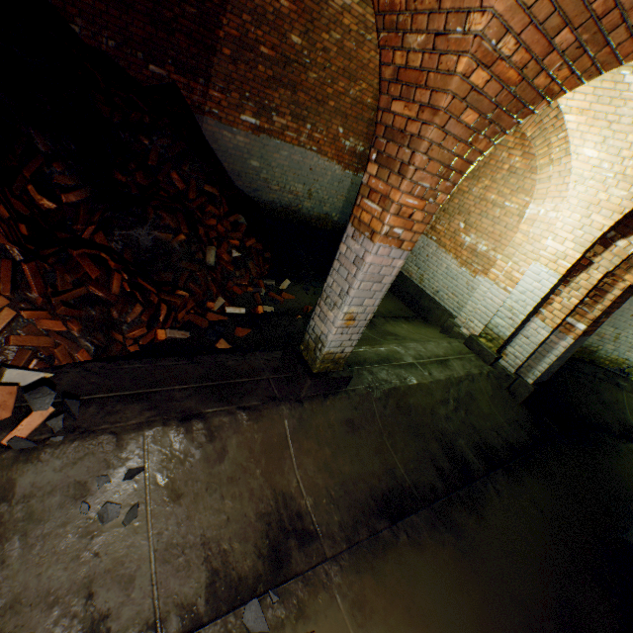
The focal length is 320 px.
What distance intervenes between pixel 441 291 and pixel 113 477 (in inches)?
270

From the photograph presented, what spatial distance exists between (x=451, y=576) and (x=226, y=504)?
7.28 ft

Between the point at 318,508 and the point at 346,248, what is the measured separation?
2.42m

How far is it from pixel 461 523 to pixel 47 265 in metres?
4.91

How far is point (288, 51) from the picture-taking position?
550 centimetres

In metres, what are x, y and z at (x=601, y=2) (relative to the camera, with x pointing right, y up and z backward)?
(1.53, 1.69, -1.70)

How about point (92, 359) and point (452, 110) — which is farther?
point (92, 359)

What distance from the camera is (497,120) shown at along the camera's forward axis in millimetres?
2271

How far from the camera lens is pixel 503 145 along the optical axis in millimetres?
6211

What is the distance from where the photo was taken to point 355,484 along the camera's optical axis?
126 inches

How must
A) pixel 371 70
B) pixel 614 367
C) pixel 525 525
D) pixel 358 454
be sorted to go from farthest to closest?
pixel 614 367, pixel 371 70, pixel 525 525, pixel 358 454

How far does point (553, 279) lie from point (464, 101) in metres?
4.15

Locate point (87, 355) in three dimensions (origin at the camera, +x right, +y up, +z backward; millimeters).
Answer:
(-2114, -361, -2922)

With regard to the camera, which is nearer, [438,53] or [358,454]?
[438,53]

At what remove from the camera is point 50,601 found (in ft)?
6.08

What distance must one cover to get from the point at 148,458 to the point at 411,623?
2.48m

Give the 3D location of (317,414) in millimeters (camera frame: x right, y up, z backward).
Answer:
(16, -1070, -3441)

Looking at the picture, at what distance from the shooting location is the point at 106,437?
2395 mm

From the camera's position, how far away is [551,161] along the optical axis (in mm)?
5277

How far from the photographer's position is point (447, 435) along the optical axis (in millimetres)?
4273

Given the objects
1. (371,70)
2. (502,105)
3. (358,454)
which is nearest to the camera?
(502,105)

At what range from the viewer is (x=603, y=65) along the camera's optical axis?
6.84 feet

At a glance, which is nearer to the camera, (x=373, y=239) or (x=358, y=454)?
(x=373, y=239)
